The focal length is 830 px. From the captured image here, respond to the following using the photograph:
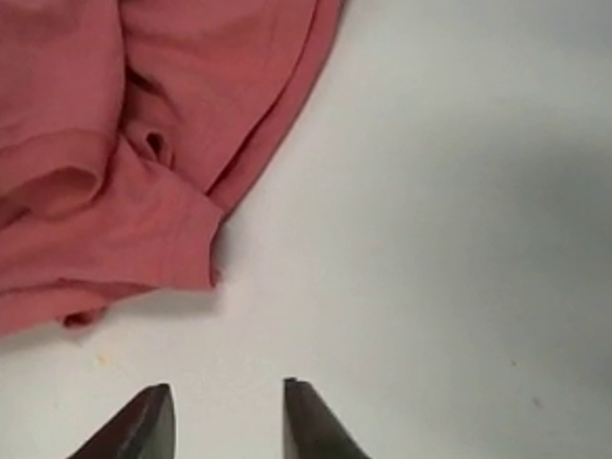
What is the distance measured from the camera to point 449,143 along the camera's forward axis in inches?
12.85

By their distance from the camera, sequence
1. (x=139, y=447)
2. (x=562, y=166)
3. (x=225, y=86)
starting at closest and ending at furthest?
(x=139, y=447) → (x=562, y=166) → (x=225, y=86)

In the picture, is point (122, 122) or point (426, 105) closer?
point (426, 105)

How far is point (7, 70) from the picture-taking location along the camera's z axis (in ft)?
1.188

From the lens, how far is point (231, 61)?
0.370 meters

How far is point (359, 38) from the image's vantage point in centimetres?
35.7

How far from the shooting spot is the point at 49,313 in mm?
350

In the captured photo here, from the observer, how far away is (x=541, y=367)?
287 millimetres

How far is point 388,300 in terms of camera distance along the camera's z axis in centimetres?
31.5

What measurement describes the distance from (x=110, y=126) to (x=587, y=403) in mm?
217

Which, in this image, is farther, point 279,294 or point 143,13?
point 143,13

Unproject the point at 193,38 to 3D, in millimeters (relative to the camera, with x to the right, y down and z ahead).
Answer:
(-50, -85, 374)

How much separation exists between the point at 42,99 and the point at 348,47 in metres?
0.132

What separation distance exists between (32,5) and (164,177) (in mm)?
105

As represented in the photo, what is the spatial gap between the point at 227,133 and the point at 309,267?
0.070 metres

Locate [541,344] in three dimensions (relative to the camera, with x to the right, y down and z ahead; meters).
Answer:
(0.081, 0.040, 0.289)

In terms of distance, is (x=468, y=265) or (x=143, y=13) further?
(x=143, y=13)

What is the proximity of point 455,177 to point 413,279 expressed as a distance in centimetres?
4.2

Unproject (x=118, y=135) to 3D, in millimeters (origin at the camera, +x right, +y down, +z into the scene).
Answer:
(-82, -41, 362)

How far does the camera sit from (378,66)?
1.145 ft

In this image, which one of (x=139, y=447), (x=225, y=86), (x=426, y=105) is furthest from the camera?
(x=225, y=86)

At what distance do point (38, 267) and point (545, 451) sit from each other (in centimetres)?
21.9

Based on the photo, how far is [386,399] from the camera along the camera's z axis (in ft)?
0.997
